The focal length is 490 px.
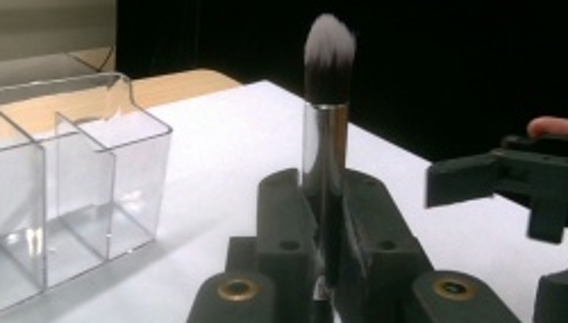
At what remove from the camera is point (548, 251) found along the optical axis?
1.464 ft

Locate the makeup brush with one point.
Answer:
(323, 135)

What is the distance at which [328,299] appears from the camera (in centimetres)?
8.9

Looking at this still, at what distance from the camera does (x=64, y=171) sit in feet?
0.800

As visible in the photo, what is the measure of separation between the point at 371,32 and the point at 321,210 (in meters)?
1.080

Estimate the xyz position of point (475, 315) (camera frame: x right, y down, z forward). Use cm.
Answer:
(2.5, 2.0, 6.4)

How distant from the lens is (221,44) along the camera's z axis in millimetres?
1429

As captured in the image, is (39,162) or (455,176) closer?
(39,162)

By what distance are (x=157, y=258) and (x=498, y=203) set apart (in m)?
0.354

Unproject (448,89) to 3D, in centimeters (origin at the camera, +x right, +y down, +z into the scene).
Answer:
(34.1, -14.8, 103.6)

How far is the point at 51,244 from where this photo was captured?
0.259 m

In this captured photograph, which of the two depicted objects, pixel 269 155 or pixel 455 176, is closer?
pixel 455 176

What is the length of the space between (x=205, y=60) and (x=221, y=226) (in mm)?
1196

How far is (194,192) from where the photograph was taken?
1.304ft

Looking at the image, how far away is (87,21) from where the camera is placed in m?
1.664

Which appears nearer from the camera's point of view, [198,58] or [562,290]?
[562,290]

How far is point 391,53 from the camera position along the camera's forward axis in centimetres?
109.4

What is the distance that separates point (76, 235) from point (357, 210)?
0.227 metres
